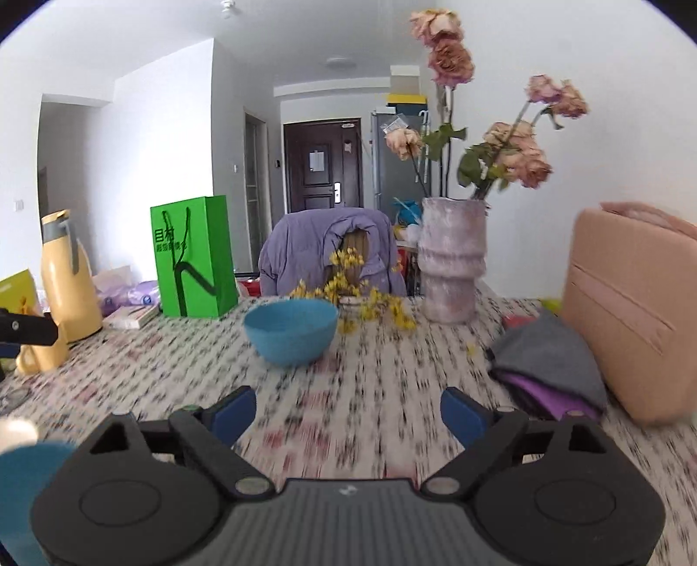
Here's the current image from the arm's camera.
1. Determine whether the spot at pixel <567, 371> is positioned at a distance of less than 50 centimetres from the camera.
Yes.
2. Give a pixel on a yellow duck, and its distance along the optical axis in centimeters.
I can't answer that: there isn't a yellow duck in the photo.
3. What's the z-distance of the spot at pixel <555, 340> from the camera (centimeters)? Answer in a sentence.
I'd estimate 39.5 centimetres.
